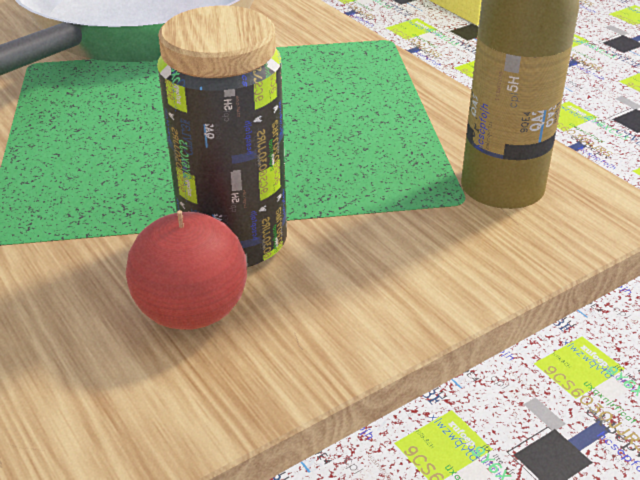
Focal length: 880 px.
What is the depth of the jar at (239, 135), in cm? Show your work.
True size ≈ 6.8 cm
Edges: (167, 138), (283, 134)
Apparent size = √((283 − 167)² + (138 − 134)²) = 116 px
Depth = focal length × true size / apparent size = 880 × 6.8 / 116 = 51.6 cm
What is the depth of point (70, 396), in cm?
47.9
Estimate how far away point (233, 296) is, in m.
0.50
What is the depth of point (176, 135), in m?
0.51
